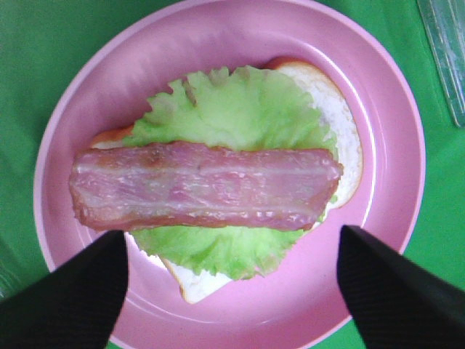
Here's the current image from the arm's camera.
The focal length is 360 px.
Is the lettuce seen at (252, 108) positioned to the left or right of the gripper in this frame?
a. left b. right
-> b
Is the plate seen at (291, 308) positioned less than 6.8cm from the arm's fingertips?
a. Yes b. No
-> b
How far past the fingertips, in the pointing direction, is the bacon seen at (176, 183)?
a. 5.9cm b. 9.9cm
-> a
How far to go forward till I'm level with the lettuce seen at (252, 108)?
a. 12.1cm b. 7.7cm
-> b
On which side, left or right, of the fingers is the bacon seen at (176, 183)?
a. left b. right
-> a
